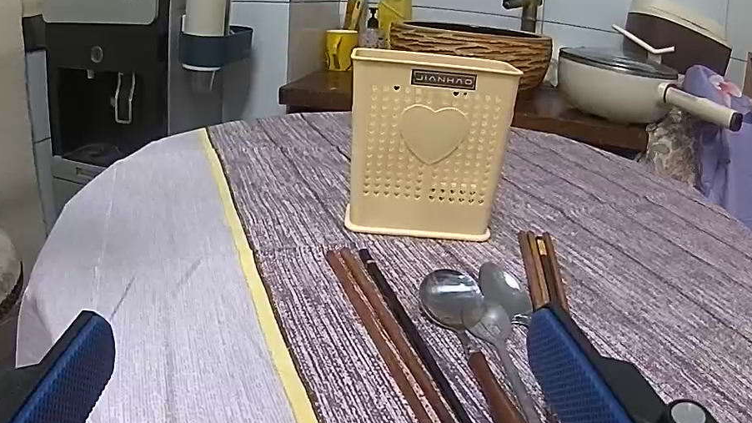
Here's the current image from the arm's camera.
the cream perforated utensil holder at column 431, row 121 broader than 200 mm no
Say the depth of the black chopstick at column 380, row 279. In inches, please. 14.6 in
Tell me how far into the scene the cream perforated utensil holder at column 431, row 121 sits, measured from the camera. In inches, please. 16.2 in
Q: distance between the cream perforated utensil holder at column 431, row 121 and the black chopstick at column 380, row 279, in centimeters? 13.5 cm
